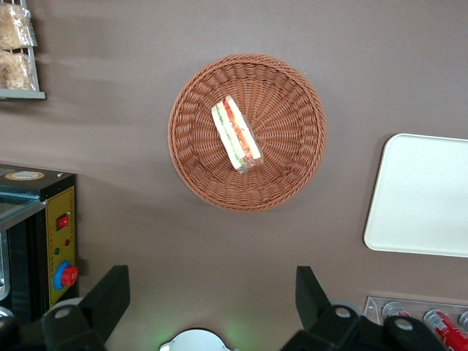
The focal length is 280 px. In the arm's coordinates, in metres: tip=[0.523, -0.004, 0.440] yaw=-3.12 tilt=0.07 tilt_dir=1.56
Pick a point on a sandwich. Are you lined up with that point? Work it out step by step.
Sandwich: pixel (235, 135)
Going straight down, the gripper lands at: (229, 157)
Offset right in the image ≈ 0.013 m
Offset up in the image ≈ 0.050 m
Image right, in the arm's axes = (cos(yaw), sin(yaw)) = (cos(-3.12), sin(-3.12)) = (-1.000, -0.022)
Image up, in the arm's axes = (-sin(yaw), cos(yaw)) = (0.022, -1.000)
Move = offset right × image right + offset up × image up = 0.013 × (-1.000, -0.022) + 0.050 × (0.022, -1.000) = (-0.012, -0.050) m
New position = tip + move = (0.523, -0.004) + (-0.012, -0.050) = (0.511, -0.054) m
Distance to move = √((-0.012)² + (-0.050)²) = 0.051 m
Lined up (within 0.02 m)? 0.051 ≥ 0.02, so no
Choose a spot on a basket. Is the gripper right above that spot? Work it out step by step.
Basket: pixel (292, 175)
Going straight down, the gripper lands at: (229, 157)
Offset right in the image ≈ 0.127 m
Offset up in the image ≈ -0.037 m
Image right, in the arm's axes = (cos(yaw), sin(yaw)) = (cos(-3.12), sin(-3.12)) = (-1.000, -0.022)
Image up, in the arm's axes = (-sin(yaw), cos(yaw)) = (0.022, -1.000)
Move = offset right × image right + offset up × image up = 0.127 × (-1.000, -0.022) + (-0.037) × (0.022, -1.000) = (-0.128, 0.034) m
New position = tip + move = (0.523, -0.004) + (-0.128, 0.034) = (0.395, 0.030) m
Distance to move = √((-0.128)² + 0.034²) = 0.132 m
Lined up (within 0.02 m)? 0.132 ≥ 0.02, so no
